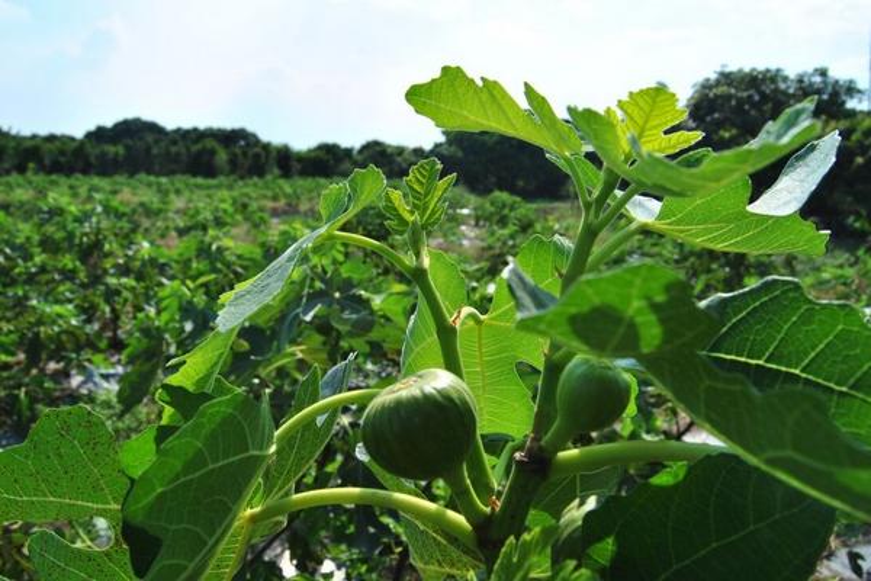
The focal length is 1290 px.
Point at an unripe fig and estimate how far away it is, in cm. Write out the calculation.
Location: (421, 426)
Edges: (370, 455), (472, 397)
Apparent span = √((472 − 370)² + (455 − 397)²) = 117 px
True span ≈ 4.5 cm
Distance = focal length × true span ÷ apparent span = 1290 × 4.5 ÷ 117 = 49.6 cm
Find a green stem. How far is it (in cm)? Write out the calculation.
Location: (455, 368)
Edges: (423, 260), (487, 498)
Apparent span = √((487 − 423)² + (498 − 260)²) = 246 px
True span ≈ 10.2 cm
Distance = focal length × true span ÷ apparent span = 1290 × 10.2 ÷ 246 = 53.5 cm
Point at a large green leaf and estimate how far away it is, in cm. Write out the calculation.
Location: (709, 164)
Edges: (601, 156), (816, 132)
Apparent span = √((816 − 601)² + (156 − 132)²) = 216 px
True span ≈ 7.4 cm
Distance = focal length × true span ÷ apparent span = 1290 × 7.4 ÷ 216 = 44.2 cm
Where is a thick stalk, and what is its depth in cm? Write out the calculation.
Location: (545, 403)
Edges: (489, 562), (606, 167)
Apparent span = √((606 − 489)² + (562 − 167)²) = 412 px
True span ≈ 16.1 cm
Distance = focal length × true span ÷ apparent span = 1290 × 16.1 ÷ 412 = 50.4 cm
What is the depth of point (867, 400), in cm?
45.5
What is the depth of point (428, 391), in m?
0.497
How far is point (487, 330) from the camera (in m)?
0.612
